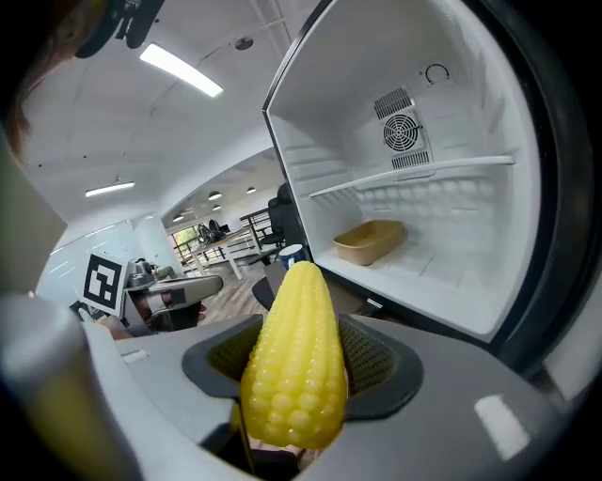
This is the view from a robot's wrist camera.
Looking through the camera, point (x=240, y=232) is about 2.61 metres away.
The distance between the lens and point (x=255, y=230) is 3.25 metres.
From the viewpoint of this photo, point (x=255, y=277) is 2.33 metres away.
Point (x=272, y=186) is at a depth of 4.06 metres.
